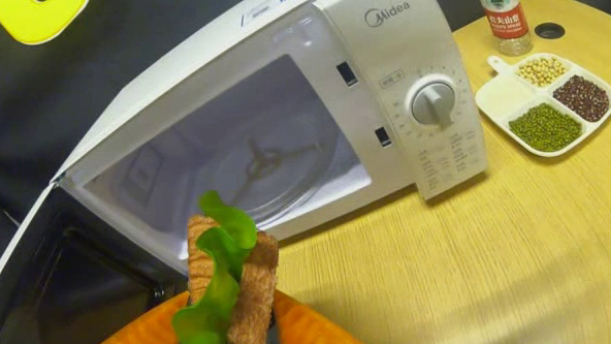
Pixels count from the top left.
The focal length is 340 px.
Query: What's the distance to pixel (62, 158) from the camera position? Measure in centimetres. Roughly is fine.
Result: 62 centimetres.
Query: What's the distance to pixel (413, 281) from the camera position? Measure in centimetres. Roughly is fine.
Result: 28 centimetres.
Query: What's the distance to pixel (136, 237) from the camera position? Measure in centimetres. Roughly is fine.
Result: 32 centimetres.
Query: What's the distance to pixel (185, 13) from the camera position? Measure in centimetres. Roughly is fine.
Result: 48 centimetres.
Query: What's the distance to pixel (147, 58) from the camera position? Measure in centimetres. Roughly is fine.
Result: 51 centimetres.
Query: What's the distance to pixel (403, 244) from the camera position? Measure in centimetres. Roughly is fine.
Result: 31 centimetres.
